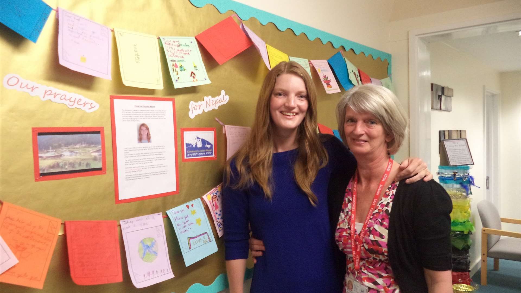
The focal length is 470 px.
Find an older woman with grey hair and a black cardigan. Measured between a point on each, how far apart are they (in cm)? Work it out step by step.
Older woman with grey hair: at (389, 206), depth ≈ 151.7 cm
Black cardigan: at (407, 231), depth ≈ 147.7 cm
Gap in the image plane ≈ 8.5 cm
Depth gap = 151.7 - 147.7 = 4.0 cm
Total distance = sqrt(gap in the image plane^2 + depth gap^2) = sqrt(8.5^2 + 4.0^2) = 9.4 cm
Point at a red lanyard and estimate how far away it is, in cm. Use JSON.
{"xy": [369, 214], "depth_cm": 155.7}
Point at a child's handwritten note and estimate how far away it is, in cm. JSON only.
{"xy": [146, 249], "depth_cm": 158.6}
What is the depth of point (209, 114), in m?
1.800
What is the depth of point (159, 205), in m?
1.641
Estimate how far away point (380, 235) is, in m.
1.506
